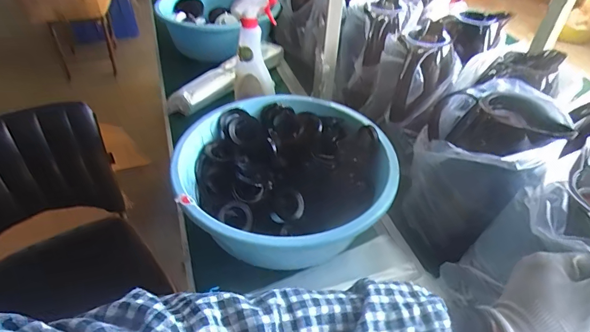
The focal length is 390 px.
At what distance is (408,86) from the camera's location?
26.94 inches

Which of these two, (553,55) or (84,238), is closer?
(553,55)

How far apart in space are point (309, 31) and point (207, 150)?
1.737 ft

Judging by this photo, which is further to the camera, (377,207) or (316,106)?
(316,106)

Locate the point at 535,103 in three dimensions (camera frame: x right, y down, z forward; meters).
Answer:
(0.335, -0.087, 0.549)

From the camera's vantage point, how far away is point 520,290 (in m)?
0.380

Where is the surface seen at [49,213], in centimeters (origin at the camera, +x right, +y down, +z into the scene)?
(-62.9, 12.2, 100.9)

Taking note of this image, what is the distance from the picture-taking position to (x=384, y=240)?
2.232ft

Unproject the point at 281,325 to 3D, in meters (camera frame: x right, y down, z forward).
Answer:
(-0.010, 0.128, 0.315)

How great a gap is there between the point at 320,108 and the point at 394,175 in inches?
8.86

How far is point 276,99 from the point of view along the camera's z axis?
0.775 metres

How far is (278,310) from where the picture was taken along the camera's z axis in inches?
12.68

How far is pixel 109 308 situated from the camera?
27.9cm

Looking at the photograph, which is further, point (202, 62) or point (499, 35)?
point (202, 62)

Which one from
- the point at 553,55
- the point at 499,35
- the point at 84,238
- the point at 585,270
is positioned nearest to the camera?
the point at 585,270

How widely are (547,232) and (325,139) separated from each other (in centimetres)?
38.0

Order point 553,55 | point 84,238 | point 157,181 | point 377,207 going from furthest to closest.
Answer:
point 157,181 > point 84,238 > point 553,55 > point 377,207

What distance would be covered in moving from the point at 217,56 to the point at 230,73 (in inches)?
6.47

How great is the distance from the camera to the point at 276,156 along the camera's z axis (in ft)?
2.308

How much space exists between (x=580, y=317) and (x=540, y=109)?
307 millimetres

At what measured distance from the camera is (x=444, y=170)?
1.952 feet

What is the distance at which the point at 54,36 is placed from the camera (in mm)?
2175

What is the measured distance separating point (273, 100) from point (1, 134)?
22.93 inches
